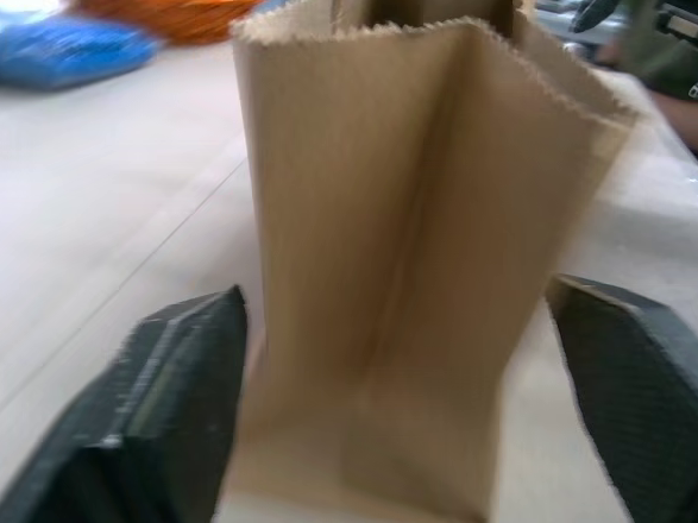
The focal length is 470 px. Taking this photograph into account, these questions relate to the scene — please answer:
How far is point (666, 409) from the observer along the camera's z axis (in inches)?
2.48

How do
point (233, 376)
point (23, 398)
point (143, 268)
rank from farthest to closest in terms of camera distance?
1. point (143, 268)
2. point (23, 398)
3. point (233, 376)

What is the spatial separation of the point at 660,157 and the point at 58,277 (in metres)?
0.49

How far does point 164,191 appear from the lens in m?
0.31

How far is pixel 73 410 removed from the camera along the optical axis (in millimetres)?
59

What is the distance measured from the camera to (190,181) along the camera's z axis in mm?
320

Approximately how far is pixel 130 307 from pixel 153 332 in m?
0.17

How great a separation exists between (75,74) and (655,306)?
1.603 ft

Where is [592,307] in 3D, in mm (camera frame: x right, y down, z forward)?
(42, 8, 82)

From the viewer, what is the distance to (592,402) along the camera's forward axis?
81mm

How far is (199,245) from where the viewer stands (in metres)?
0.27

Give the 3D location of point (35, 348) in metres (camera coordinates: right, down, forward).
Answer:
(-0.133, 0.037, 0.197)

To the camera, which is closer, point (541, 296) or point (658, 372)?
point (658, 372)

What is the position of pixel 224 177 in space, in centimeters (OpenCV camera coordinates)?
(-8.6, -5.8, 32.7)

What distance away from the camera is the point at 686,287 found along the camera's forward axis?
269 millimetres

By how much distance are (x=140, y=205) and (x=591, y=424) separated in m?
0.28

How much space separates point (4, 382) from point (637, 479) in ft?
0.70

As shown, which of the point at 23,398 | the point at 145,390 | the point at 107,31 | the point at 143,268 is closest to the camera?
the point at 145,390

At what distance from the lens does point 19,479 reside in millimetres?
56

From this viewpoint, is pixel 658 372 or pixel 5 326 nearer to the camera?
pixel 658 372

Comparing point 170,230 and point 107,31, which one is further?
point 107,31

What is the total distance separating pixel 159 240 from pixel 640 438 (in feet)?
0.82

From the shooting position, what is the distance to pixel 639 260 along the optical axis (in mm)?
286
